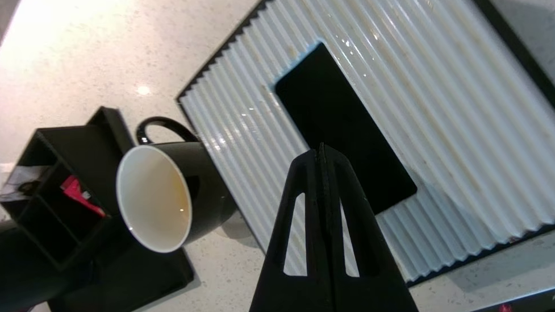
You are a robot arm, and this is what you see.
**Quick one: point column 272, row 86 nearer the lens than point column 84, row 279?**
yep

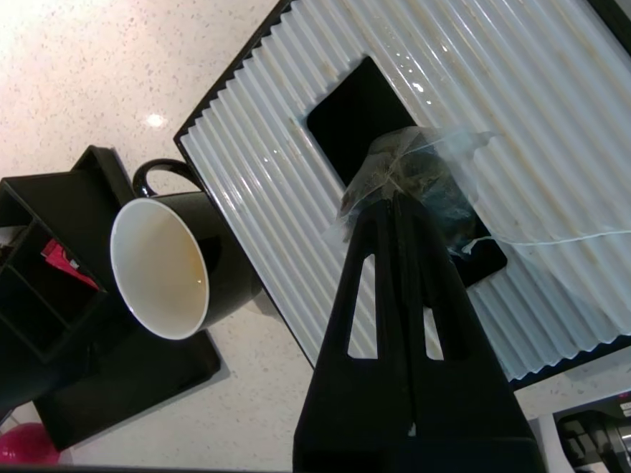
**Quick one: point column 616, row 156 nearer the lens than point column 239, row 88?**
yep

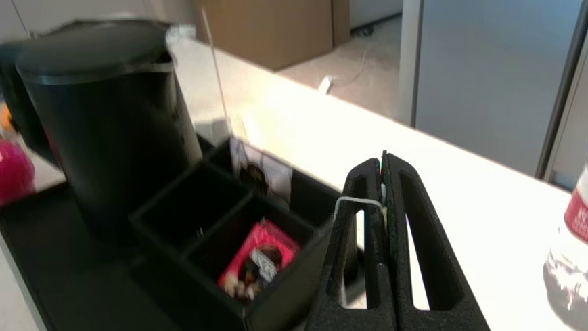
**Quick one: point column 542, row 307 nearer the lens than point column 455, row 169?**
yep

